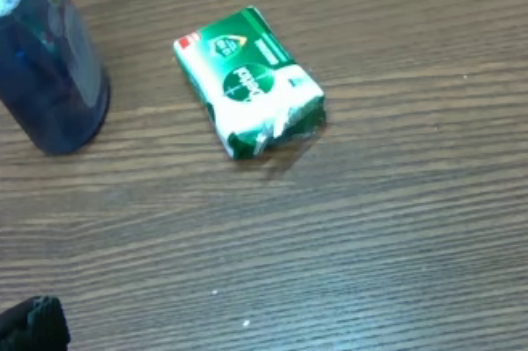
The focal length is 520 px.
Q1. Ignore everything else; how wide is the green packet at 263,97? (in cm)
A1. approximately 5.3cm

